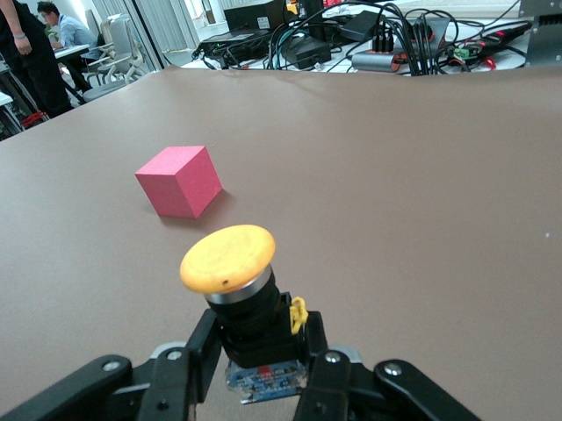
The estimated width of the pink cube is 8 centimeters.
